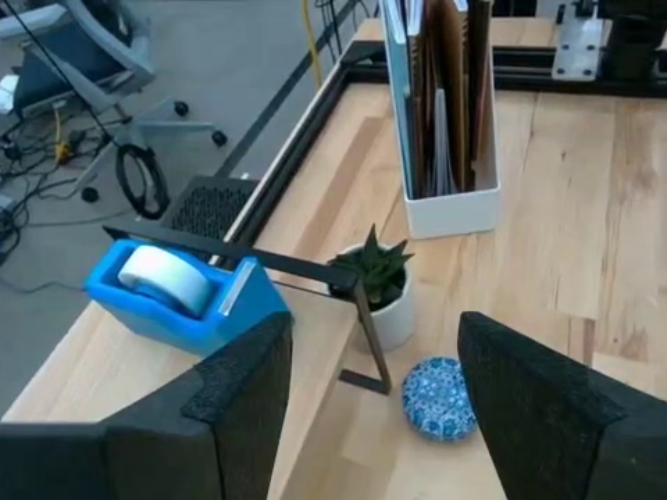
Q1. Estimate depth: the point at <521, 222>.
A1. Roughly 0.470 m

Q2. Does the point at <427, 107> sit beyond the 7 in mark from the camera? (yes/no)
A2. Yes

